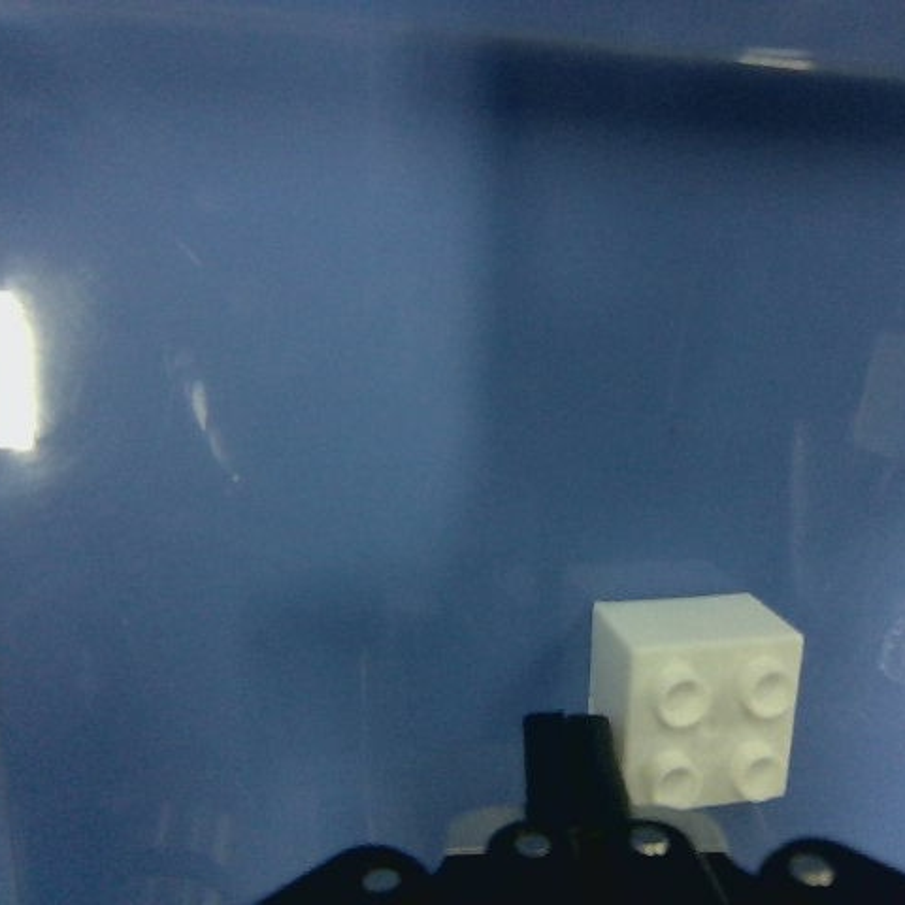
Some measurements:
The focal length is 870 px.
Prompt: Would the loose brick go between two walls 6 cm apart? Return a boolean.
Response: True

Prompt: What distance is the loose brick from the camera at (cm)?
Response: Depth: 14.6 cm.

